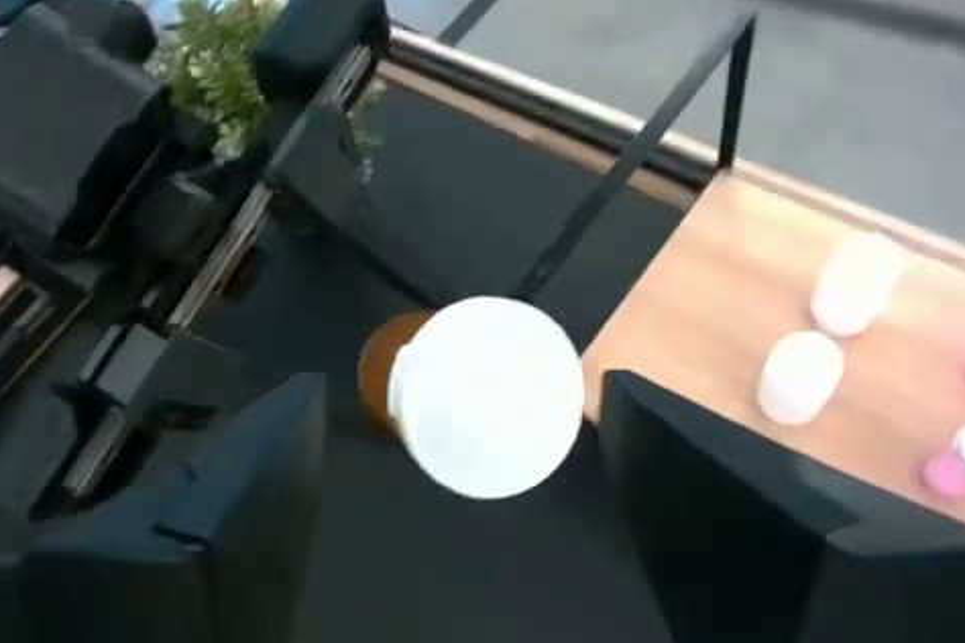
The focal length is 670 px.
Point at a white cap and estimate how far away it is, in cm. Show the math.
Position in the image: (485, 381)
Edge pixels: (421, 465), (559, 326)
Size in pixels = sqrt((559 - 421)^2 + (465 - 326)^2) = 196 px
Real size ≈ 4.2 cm
Depth = focal length * real size / size in pixels = 670 * 4.2 / 196 = 14.4 cm
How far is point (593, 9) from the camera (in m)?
1.75
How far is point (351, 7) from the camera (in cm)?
20.1
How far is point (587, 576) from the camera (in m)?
0.41
